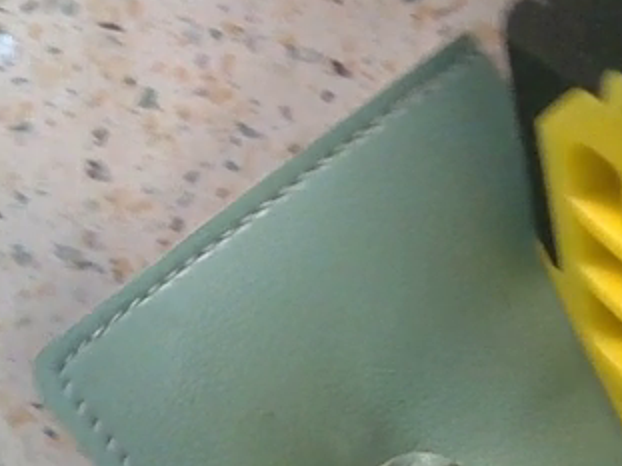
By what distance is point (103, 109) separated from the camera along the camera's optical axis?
0.377 ft

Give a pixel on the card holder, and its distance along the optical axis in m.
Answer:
(327, 329), 0.113 m

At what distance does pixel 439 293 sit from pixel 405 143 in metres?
0.02

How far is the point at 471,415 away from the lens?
0.11 metres

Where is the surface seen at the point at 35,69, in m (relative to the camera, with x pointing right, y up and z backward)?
(-0.039, 0.023, -0.114)

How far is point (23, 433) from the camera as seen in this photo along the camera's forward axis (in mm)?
115

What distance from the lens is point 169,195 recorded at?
0.380 ft

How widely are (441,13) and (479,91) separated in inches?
0.52

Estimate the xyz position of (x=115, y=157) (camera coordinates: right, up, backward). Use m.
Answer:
(-0.028, 0.011, -0.115)

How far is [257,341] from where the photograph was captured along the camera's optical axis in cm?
11.2

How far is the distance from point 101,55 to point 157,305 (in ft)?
0.12

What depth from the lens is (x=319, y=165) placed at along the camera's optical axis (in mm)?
115

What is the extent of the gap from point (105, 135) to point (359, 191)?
1.46 inches

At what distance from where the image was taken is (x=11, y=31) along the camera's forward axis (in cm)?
11.4

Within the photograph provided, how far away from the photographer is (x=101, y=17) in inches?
4.51
